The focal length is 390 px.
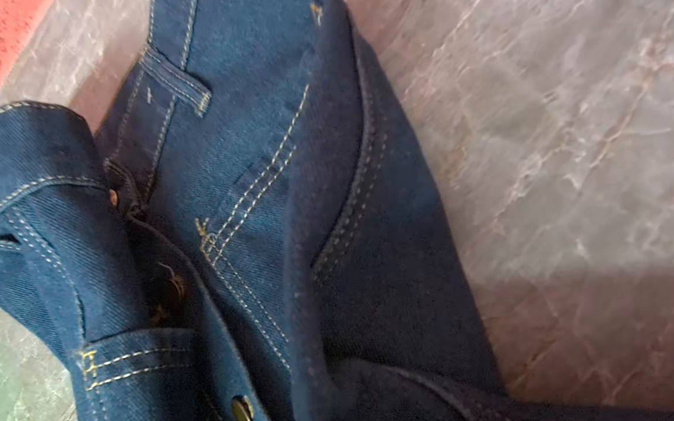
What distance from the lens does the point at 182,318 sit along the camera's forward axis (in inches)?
7.76

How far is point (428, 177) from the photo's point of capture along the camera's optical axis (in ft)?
0.53

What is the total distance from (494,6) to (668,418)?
146 millimetres

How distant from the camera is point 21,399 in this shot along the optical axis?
269 millimetres

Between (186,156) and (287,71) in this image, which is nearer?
(287,71)

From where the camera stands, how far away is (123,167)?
0.24m

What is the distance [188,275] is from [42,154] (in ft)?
0.28

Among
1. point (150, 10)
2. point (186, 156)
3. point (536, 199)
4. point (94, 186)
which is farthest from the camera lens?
point (150, 10)

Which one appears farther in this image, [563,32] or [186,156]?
[186,156]

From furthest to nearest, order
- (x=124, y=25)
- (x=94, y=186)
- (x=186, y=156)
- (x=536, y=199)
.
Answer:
(x=124, y=25) > (x=186, y=156) > (x=94, y=186) > (x=536, y=199)

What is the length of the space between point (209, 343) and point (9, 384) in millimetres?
215

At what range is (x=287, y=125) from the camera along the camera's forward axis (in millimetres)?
186

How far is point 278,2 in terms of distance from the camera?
0.620 feet

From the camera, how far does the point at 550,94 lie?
0.496 feet

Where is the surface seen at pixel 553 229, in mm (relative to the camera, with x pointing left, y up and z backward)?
(-77, -7, -146)

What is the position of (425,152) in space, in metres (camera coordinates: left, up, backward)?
(-0.036, 0.022, -0.168)

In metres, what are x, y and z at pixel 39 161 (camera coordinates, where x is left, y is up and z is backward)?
(0.138, 0.021, -0.175)

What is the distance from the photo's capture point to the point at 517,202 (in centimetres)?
15.1

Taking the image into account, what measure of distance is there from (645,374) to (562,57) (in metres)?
0.10

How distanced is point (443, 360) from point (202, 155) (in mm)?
150

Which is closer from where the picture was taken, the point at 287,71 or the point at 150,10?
the point at 287,71

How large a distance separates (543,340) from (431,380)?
0.138ft

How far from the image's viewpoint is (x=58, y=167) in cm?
17.8
